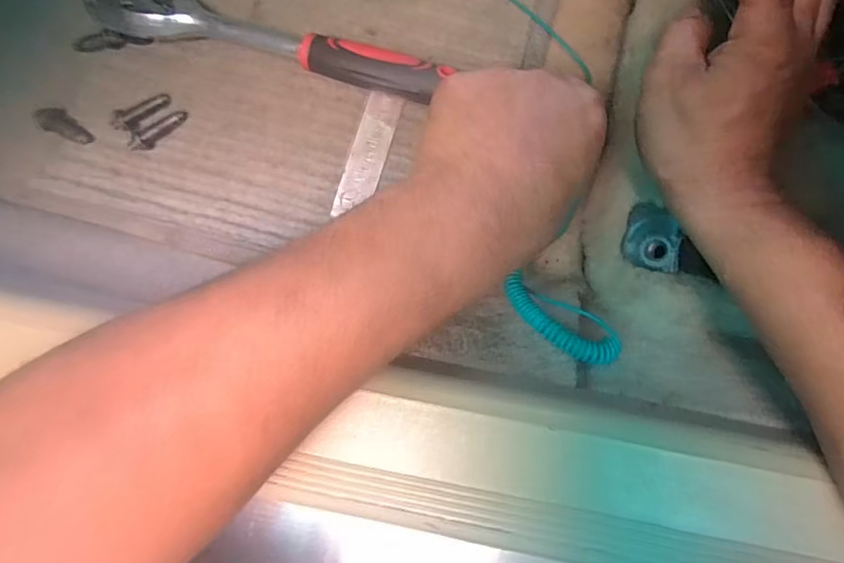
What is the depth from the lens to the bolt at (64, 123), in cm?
37.2
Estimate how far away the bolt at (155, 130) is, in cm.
35.8
